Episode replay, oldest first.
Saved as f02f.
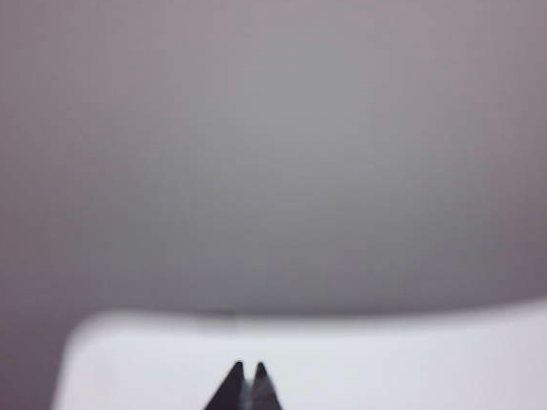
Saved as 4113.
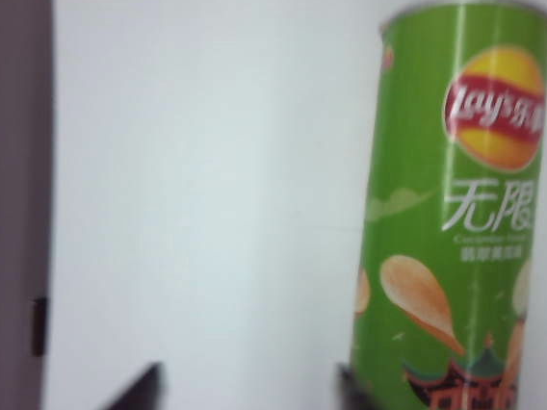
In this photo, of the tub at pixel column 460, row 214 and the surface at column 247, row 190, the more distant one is the surface at column 247, row 190.
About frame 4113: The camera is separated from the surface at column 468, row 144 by 13.7 centimetres.
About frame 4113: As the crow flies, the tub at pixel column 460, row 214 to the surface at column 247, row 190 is 13.8 centimetres.
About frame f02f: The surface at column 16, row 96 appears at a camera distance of 64.3 centimetres.
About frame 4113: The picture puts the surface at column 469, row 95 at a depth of 13.8 centimetres.
